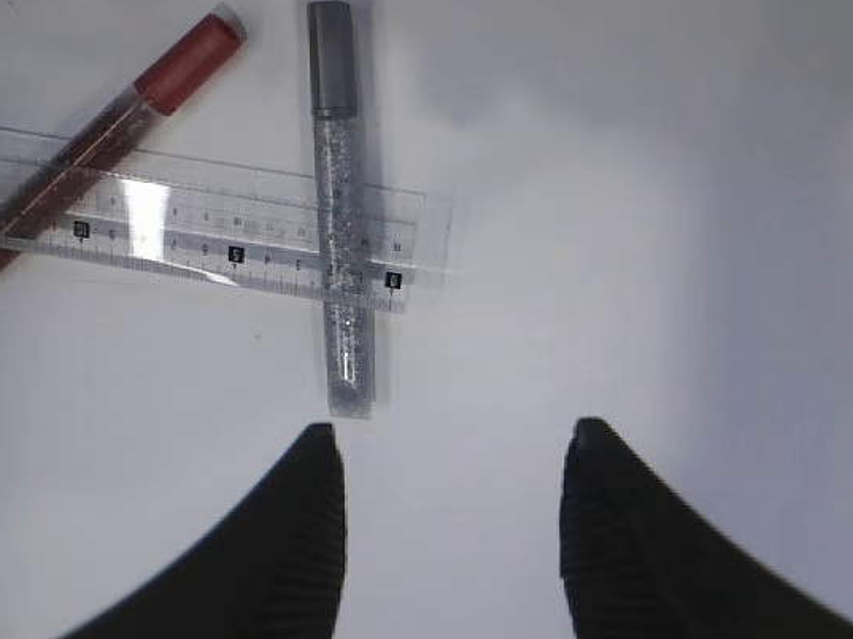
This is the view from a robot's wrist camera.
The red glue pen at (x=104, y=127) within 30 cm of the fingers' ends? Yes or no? yes
